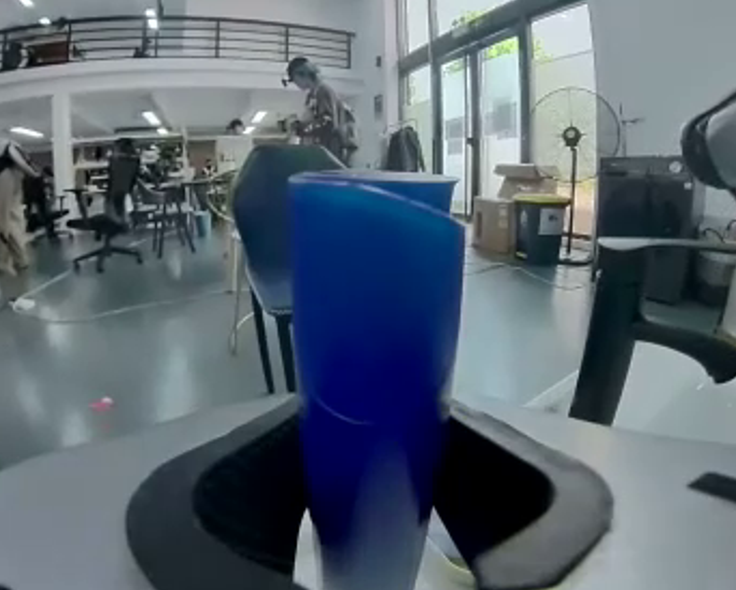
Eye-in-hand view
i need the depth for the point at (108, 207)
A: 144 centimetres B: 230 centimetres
B
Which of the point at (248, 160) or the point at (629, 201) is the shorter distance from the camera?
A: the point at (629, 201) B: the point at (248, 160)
B
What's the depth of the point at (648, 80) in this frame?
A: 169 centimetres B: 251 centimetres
A
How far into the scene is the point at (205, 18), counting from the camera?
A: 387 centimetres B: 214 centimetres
A
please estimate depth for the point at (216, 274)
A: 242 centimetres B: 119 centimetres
A
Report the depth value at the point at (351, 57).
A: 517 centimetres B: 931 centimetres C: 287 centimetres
A
